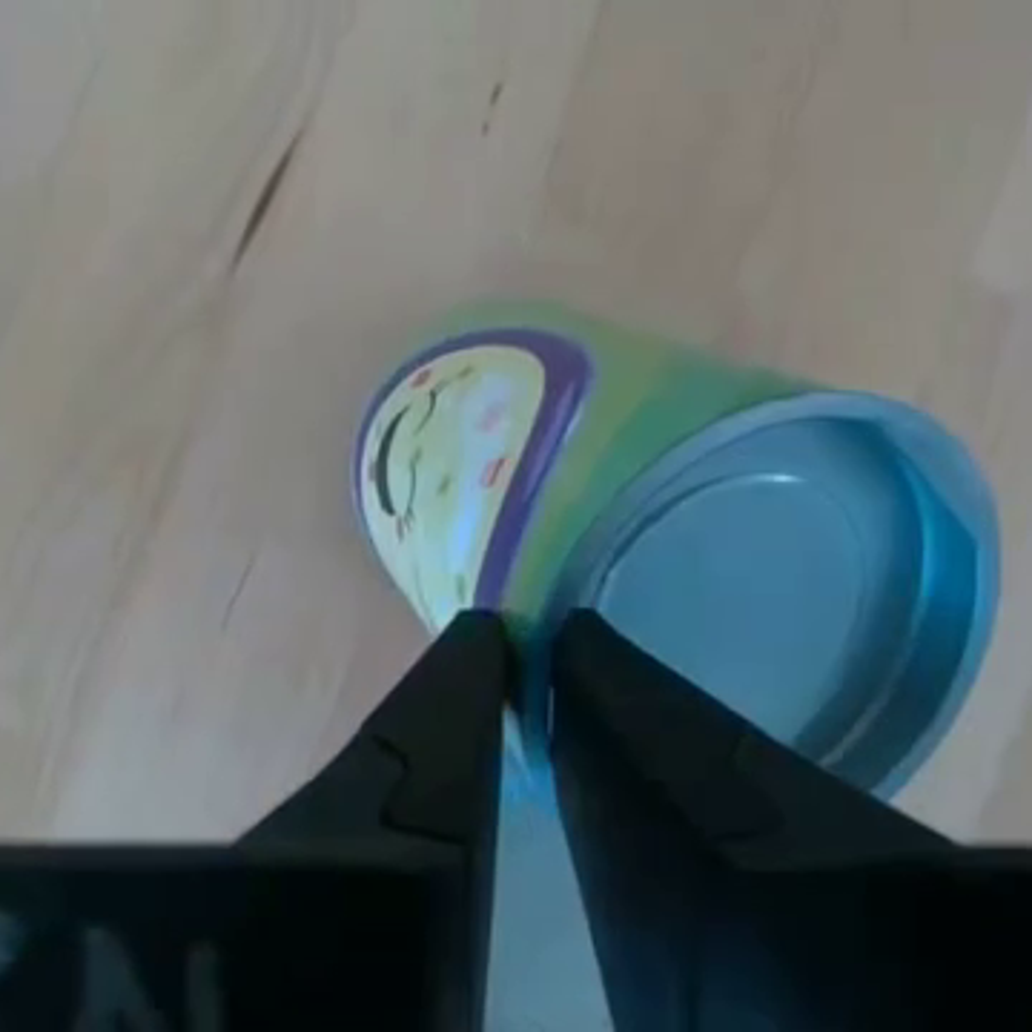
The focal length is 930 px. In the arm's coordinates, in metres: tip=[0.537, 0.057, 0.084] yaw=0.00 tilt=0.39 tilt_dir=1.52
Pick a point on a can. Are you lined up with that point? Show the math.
Can: at (632, 477)
Spot straight below the gripper: (470, 610)
Offset right in the image: about 0.012 m
Offset up in the image: about 0.022 m
Image right, in the arm's axes = (cos(yaw), sin(yaw)) = (cos(0.00), sin(0.00)) = (1.000, 0.000)
Image up, in the arm's axes = (-sin(yaw), cos(yaw)) = (0.000, 1.000)
Move = offset right * image right + offset up * image up = 0.012 * (1.000, 0.000) + 0.022 * (0.000, 1.000) = (0.012, 0.022) m
Target = tip + move = (0.537, 0.057) + (0.012, 0.022) = (0.549, 0.079) m
Distance to move = sqrt(0.012^2 + 0.022^2) = 0.025 m
Lined up (within 0.02 m)? 0.025 >= 0.02, so no
